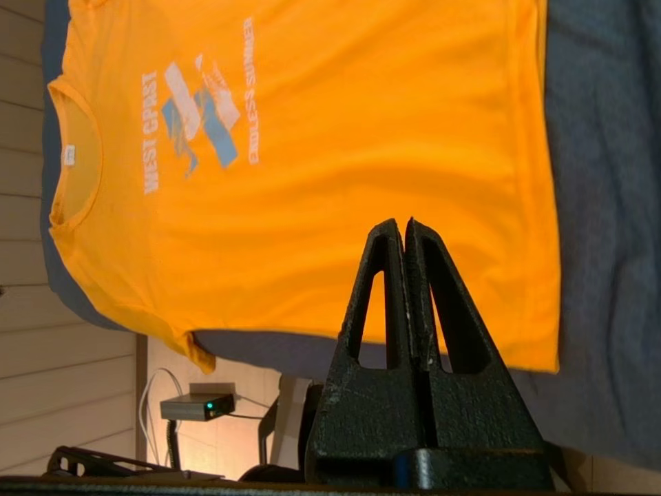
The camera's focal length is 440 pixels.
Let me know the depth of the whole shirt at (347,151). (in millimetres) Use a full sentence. The depth of the whole shirt at (347,151) is 334 mm.
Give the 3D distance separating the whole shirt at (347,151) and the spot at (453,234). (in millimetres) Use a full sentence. The straight-line distance between the whole shirt at (347,151) and the spot at (453,234) is 106 mm.
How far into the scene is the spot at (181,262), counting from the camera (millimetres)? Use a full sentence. From the viewpoint of this photo, the spot at (181,262) is 463 mm away.
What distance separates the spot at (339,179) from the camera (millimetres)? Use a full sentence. The distance between the lens and the spot at (339,179) is 338 mm.
